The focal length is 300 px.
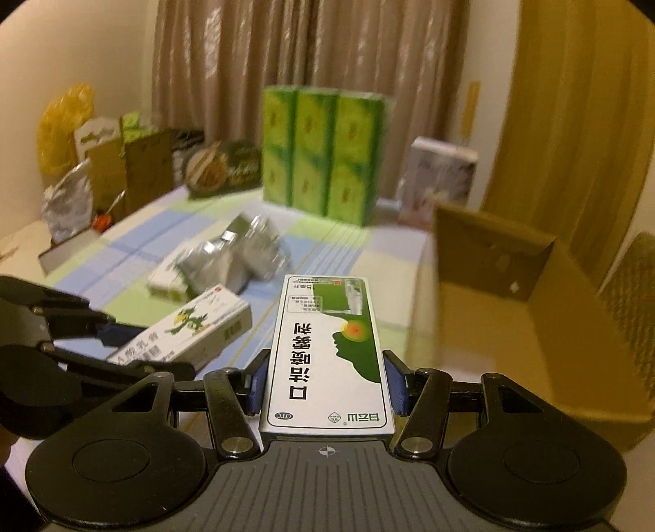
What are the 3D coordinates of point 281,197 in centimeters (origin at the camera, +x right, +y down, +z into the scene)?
(-9.7, -18.9, 64.1)

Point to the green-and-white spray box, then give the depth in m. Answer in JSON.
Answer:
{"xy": [328, 348], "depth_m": 0.133}

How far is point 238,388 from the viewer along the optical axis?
9.7cm

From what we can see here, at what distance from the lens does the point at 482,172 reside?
710 mm

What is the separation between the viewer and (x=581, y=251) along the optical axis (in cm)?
65.5

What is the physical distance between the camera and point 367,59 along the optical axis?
117.8 centimetres

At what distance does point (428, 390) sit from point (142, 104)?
7.277 ft

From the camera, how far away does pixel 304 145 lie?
0.556 metres

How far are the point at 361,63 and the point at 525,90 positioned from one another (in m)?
0.976

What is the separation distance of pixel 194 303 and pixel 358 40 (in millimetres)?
1523

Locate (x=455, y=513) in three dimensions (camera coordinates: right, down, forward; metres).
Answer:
(0.022, 0.039, 0.038)

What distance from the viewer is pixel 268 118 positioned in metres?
0.553

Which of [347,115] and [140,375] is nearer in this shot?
[140,375]

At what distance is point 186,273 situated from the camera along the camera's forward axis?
1.184ft

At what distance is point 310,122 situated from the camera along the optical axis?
0.524 metres

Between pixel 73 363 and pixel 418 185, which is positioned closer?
pixel 73 363

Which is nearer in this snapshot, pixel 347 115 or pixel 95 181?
pixel 347 115

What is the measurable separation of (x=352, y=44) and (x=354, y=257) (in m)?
1.304
